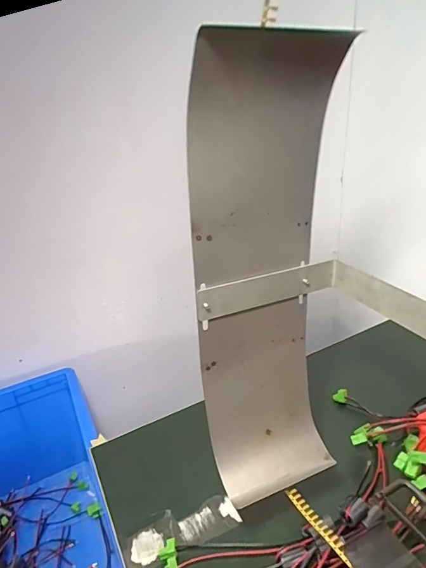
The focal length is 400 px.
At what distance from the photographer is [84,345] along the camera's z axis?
31.34 inches

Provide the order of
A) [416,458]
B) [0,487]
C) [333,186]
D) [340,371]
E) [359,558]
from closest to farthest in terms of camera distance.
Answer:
[359,558] < [416,458] < [340,371] < [0,487] < [333,186]

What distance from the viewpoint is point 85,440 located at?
2.652 ft

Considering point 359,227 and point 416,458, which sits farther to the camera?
point 359,227

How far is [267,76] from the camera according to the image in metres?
0.288

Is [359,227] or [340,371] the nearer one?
[340,371]

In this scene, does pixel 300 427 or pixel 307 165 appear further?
pixel 300 427

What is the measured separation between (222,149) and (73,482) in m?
0.730

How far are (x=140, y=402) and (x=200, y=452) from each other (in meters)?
0.412

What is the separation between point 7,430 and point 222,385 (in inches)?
20.99

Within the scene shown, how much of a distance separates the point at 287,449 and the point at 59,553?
1.658ft

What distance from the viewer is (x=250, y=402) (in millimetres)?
414

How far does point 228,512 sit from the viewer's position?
454mm

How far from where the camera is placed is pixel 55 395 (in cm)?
74.1

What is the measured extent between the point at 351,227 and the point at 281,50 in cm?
71.3

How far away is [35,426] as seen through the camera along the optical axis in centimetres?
74.9

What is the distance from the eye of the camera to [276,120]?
315 mm

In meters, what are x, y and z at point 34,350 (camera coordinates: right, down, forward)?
(-0.337, 0.125, 0.752)

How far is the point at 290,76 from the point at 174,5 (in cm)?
10.9

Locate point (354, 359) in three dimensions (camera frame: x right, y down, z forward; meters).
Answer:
(0.236, 0.126, 0.664)

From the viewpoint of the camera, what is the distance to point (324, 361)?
654 mm

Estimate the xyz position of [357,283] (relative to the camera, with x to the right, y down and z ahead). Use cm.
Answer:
(13.7, 0.0, 37.8)

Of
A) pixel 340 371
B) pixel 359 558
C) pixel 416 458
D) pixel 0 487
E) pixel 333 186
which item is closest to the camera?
pixel 359 558
